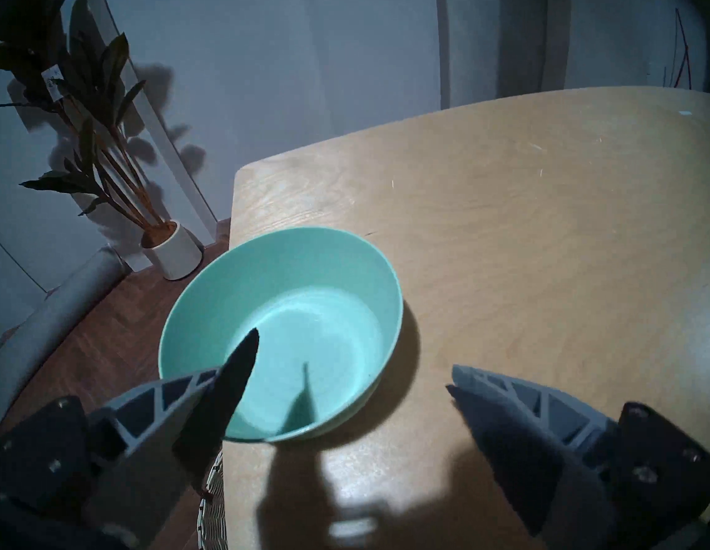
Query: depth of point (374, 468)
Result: 129 mm
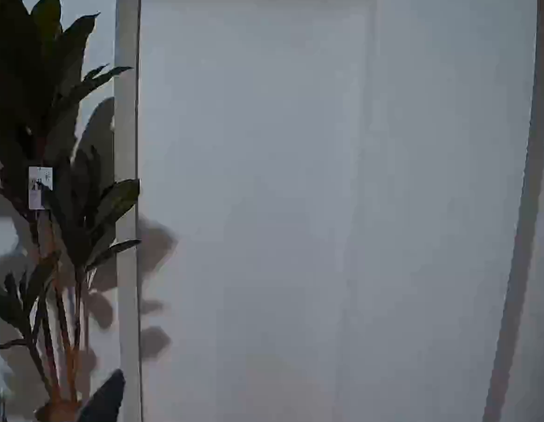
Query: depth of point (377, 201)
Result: 1432 mm
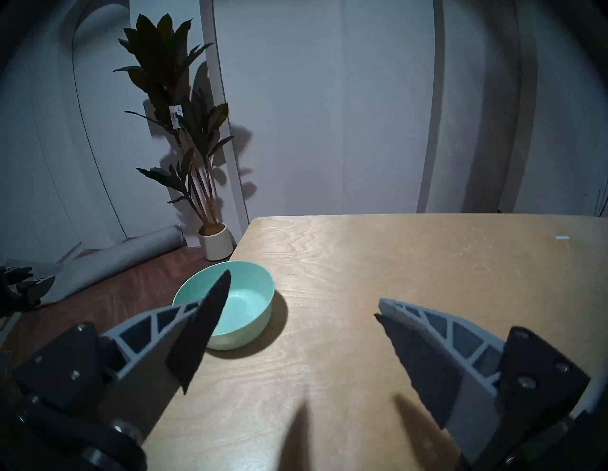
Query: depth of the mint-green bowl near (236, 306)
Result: 302 mm
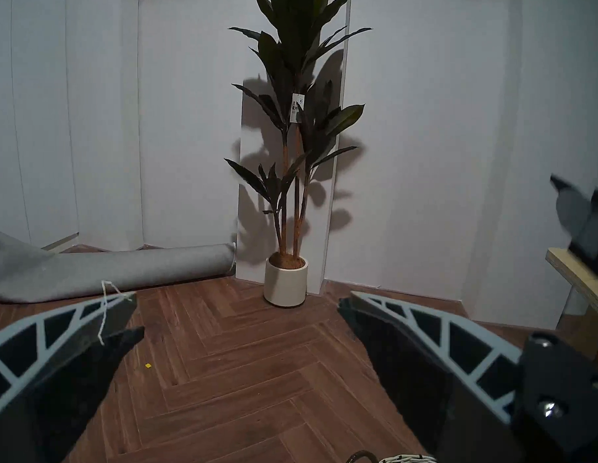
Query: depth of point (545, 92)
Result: 1316 mm
